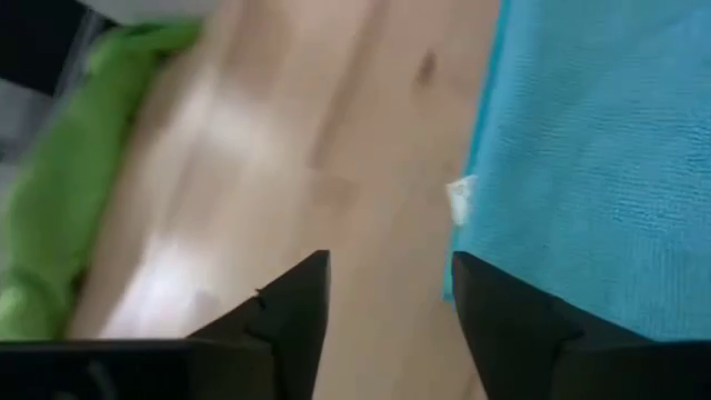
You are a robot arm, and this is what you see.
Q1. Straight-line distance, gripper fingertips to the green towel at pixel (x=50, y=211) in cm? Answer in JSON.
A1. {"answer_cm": 27.5}

